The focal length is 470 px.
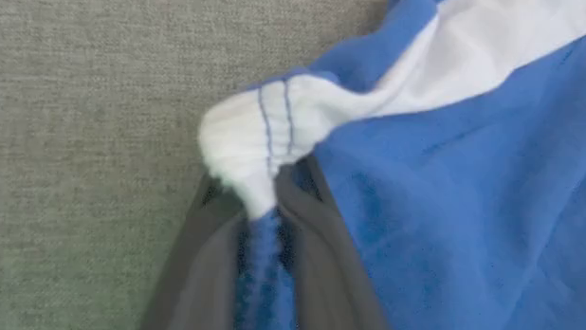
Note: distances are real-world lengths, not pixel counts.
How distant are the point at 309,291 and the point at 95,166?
0.069m

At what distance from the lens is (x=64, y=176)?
111mm

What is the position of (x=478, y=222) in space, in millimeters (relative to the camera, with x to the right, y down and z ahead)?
(46, 14, 124)

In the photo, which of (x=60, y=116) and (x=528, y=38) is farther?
(x=528, y=38)

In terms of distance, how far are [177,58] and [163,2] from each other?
18 millimetres

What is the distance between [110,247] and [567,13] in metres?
0.158

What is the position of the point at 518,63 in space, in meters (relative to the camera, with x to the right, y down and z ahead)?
(0.067, -0.031, 0.142)

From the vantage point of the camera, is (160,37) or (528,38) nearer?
(160,37)

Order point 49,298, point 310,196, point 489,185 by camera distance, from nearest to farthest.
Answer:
1. point 310,196
2. point 49,298
3. point 489,185

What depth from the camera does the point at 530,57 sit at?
0.473 ft

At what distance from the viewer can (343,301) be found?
68mm

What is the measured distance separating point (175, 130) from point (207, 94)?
0.044 ft

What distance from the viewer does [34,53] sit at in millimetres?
112

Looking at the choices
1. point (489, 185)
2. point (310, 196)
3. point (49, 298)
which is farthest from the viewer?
point (489, 185)

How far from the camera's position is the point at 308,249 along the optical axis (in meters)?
0.075

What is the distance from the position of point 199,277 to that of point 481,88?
0.100 m

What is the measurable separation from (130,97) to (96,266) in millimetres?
43

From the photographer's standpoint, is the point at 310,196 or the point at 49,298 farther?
the point at 49,298

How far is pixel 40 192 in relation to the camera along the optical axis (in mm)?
108

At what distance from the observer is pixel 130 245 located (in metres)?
0.113

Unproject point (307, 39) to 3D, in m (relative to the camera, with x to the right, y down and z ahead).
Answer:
(0.004, -0.038, 0.136)

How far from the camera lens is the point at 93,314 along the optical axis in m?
0.109

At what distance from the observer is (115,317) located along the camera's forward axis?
0.362 ft
